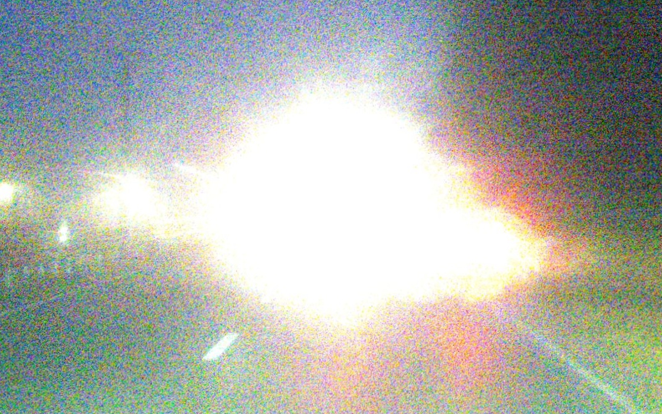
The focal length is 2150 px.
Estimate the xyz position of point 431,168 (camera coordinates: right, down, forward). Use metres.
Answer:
(1.38, -0.53, 29.60)

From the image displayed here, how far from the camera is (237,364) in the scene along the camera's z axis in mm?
20538

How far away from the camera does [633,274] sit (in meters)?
34.6

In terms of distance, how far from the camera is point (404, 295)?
1160 inches

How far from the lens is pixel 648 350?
19971 millimetres

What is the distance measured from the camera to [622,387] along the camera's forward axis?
18137 millimetres

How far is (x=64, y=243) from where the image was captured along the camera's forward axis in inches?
1745

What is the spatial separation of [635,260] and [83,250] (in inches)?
503

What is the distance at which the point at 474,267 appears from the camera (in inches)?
1159

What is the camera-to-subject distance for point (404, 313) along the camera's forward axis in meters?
29.5

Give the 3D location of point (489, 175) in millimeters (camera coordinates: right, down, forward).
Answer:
(2178, -434, 29510)

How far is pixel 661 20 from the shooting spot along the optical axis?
46.1m

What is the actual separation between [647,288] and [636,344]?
460 inches

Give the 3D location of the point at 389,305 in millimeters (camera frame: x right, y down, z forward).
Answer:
(808, 1352, 29490)
